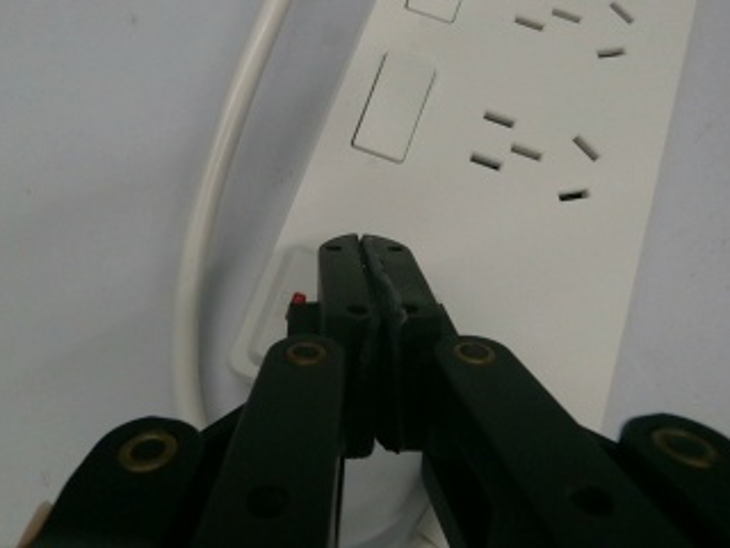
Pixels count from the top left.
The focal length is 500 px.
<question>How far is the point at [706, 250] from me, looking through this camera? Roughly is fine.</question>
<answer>15 centimeters, roughly.</answer>
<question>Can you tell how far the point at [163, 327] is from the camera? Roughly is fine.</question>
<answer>I'd estimate 13 centimeters.</answer>
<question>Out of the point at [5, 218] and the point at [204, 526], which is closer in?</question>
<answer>The point at [204, 526] sits closer.</answer>
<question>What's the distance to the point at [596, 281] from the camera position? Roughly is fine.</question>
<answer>Somewhere near 12 centimeters.</answer>
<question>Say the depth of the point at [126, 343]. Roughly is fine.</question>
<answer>That's 13 centimeters.</answer>
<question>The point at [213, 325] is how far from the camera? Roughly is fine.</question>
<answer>Looks like 13 centimeters.</answer>
